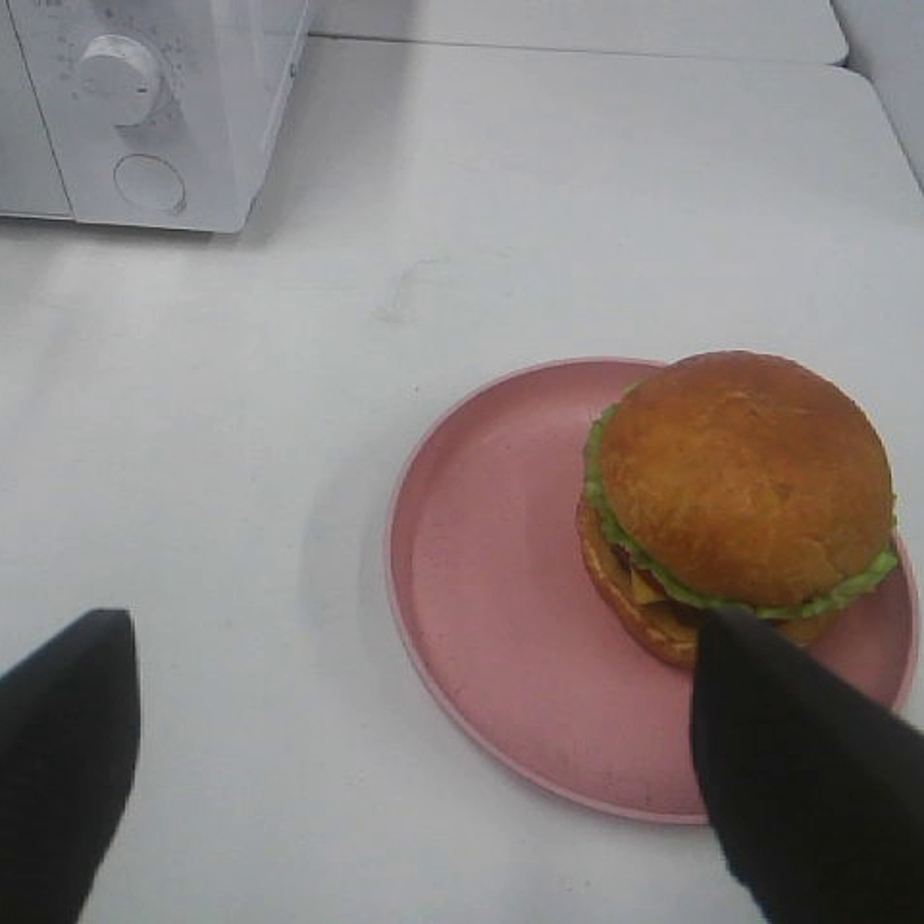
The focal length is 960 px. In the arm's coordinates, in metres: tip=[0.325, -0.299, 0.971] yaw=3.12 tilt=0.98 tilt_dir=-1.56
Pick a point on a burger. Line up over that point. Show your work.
Burger: at (740, 491)
Going straight down, the gripper lands: below the picture
Offset right in the picture: about 0.106 m
Offset up in the picture: about 0.124 m
Picture right, in the arm's axes = (cos(yaw), sin(yaw)) = (cos(3.12), sin(3.12)) = (-1.000, 0.022)
Picture up, in the arm's axes = (-sin(yaw), cos(yaw)) = (-0.022, -1.000)
Move = offset right * picture right + offset up * picture up = 0.106 * (-1.000, 0.022) + 0.124 * (-0.022, -1.000) = (-0.109, -0.122) m
Target = tip + move = (0.325, -0.299) + (-0.109, -0.122) = (0.216, -0.421) m
Distance to move = sqrt((-0.109)^2 + (-0.122)^2) = 0.164 m
Lined up already (within 0.02 m)? 0.164 >= 0.02, so no
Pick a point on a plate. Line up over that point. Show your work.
Plate: at (476, 559)
Going straight down, the gripper lands: below the picture
Offset right in the picture: about 0.022 m
Offset up in the picture: about 0.145 m
Picture right, in the arm's axes = (cos(yaw), sin(yaw)) = (cos(3.12), sin(3.12)) = (-1.000, 0.022)
Picture up, in the arm's axes = (-sin(yaw), cos(yaw)) = (-0.022, -1.000)
Move = offset right * picture right + offset up * picture up = 0.022 * (-1.000, 0.022) + 0.145 * (-0.022, -1.000) = (-0.025, -0.145) m
Target = tip + move = (0.325, -0.299) + (-0.025, -0.145) = (0.300, -0.444) m
Distance to move = sqrt((-0.025)^2 + (-0.145)^2) = 0.147 m
Lined up already (within 0.02 m)? 0.147 >= 0.02, so no
